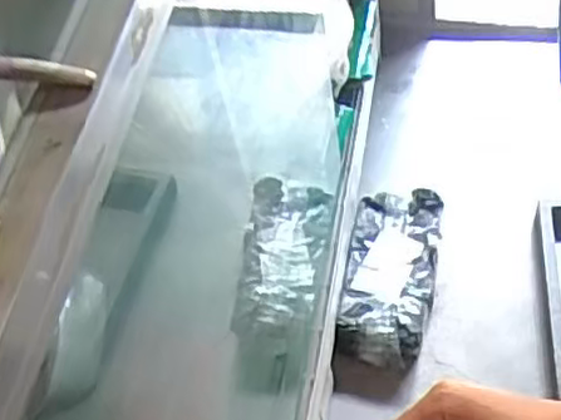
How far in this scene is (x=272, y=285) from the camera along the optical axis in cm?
155.8

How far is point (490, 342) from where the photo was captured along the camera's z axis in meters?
1.512

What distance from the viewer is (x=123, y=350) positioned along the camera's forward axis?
137.9 centimetres

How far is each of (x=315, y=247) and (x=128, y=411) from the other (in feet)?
1.553

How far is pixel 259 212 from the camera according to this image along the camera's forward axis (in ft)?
5.364

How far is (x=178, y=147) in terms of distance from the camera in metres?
1.646

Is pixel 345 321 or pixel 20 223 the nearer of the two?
pixel 20 223

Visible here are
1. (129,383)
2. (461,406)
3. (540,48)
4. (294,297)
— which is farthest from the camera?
(540,48)

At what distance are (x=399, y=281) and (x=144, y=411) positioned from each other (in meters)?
0.519

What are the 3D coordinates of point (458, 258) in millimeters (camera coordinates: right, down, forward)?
(357, 97, 1616)

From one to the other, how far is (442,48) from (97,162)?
1.454 m

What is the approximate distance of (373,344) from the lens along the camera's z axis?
1.507m

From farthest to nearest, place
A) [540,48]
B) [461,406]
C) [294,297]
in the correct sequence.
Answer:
[540,48] > [294,297] > [461,406]

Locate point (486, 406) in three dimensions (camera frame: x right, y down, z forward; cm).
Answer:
(11.4, 10.9, 43.9)

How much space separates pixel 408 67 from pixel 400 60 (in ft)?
0.075

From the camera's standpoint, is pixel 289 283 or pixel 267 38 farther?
pixel 267 38

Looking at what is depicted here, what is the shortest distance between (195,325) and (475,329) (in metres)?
0.528

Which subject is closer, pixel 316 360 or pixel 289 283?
pixel 316 360

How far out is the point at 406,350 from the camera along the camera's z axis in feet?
4.913

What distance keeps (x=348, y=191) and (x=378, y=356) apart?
34.4 cm

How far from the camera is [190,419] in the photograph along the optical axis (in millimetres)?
1408

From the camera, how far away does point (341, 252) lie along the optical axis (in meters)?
1.544

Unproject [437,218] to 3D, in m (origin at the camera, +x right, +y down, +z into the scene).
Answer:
(0.312, 0.017, 1.612)
